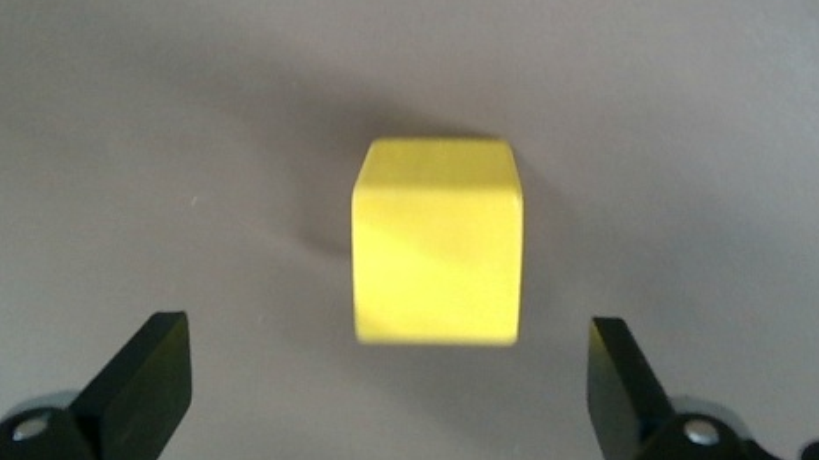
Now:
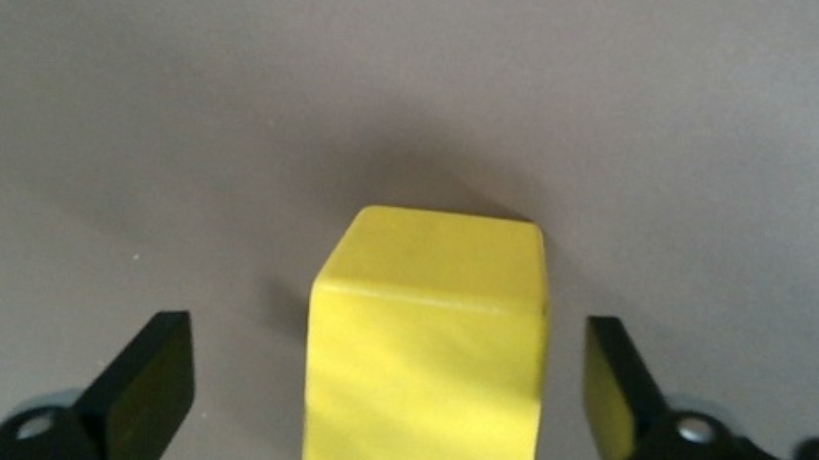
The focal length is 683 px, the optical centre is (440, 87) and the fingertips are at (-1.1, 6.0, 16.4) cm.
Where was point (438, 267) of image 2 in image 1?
[439, 175]
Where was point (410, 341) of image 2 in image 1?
[425, 227]
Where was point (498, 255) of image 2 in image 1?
[480, 164]
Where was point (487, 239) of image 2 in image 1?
[471, 154]
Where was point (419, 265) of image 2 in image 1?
[425, 175]
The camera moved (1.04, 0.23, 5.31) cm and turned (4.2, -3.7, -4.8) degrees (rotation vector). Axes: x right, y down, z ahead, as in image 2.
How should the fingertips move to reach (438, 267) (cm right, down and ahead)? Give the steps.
Match in image 1: (439, 175)
Lens distortion: small
Without the rotation = (439, 175) rotated by (-4.2, 3.7, 4.8) degrees = (474, 228)
Disparity in y = 228 − 267 = -39 px
Pixels from centre = 228 − 87 = 141 px
Depth = (focal length × move down − pixels from centre × move ahead) ÷ disparity = (683 × 0.23 − 141 × 5.31) ÷ (-39) = (157.09 − 748.71) ÷ (-39) = -591.62 ÷ (-39) = 15.2 cm
Right of the camera = (x − centre x) × depth ÷ focal length = (438 − 440) × 15.2 ÷ 683 = 0.0 cm
Down from the camera = (y − centre y) × depth ÷ focal length = (267 − 87) × 15.2 ÷ 683 = 4.0 cm
Offset = (right, down, depth) − fingertips = (0.0, 4.0, 15.2) − (-1.1, 6.0, 16.4) = (1.1, -2.0, -1.2) cm
Is that point where the fingertips would close? no
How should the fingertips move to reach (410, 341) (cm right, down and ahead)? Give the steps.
Match in image 1: (425, 227)
Lens distortion: small
Without the rotation = (425, 227) rotated by (-4.2, 3.7, 4.8) degrees = (455, 280)
Disparity in y = 280 − 341 = -61 px
Pixels from centre = 280 − 87 = 193 px
Depth = (focal length × move down − pixels from centre × move ahead) ÷ disparity = (683 × 0.23 − 193 × 5.31) ÷ (-61) = (157.09 − 1024.83) ÷ (-61) = -867.74 ÷ (-61) = 14.2 cm
Right of the camera = (x − centre x) × depth ÷ focal length = (410 − 440) × 14.2 ÷ 683 = -0.6 cm
Down from the camera = (y − centre y) × depth ÷ focal length = (341 − 87) × 14.2 ÷ 683 = 5.3 cm
Offset = (right, down, depth) − fingertips = (-0.6, 5.3, 14.2) − (-1.1, 6.0, 16.4) = (0.5, -0.7, -2.2) cm
Is that point where the fingertips would close? yes
